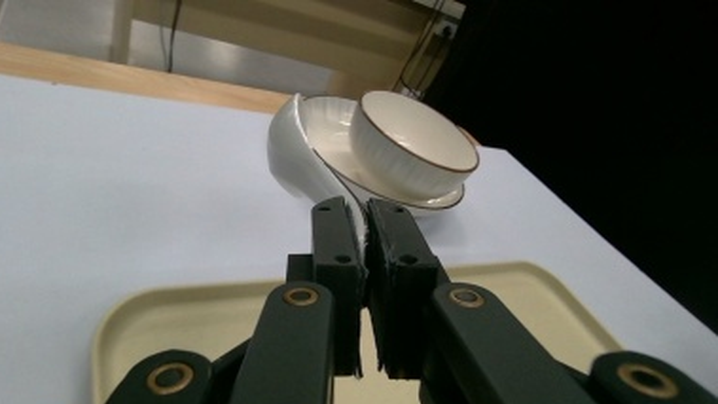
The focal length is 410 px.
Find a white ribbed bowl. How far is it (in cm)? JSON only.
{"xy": [406, 156], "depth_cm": 31.4}
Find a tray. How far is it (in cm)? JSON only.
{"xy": [197, 317], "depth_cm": 21.5}
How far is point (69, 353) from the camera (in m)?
0.185
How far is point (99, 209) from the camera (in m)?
0.251
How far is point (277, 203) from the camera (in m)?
0.323
